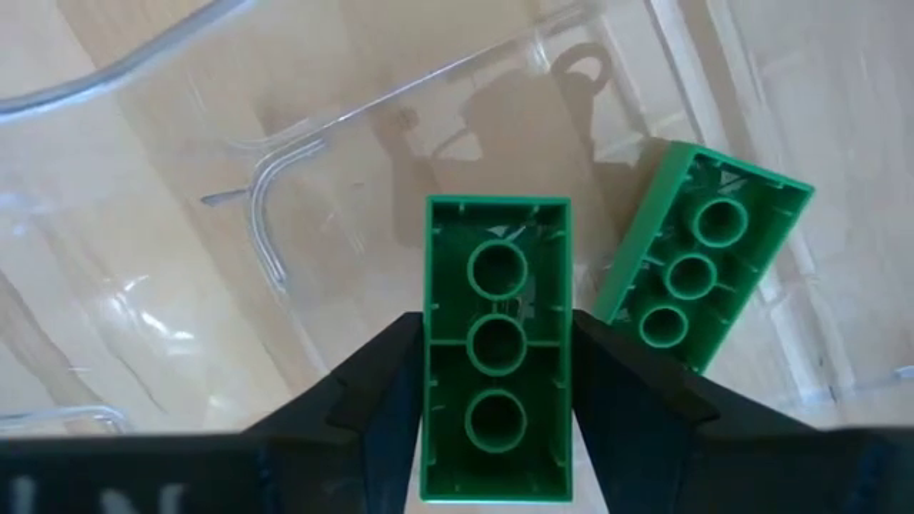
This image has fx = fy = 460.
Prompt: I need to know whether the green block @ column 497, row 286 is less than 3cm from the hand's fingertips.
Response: yep

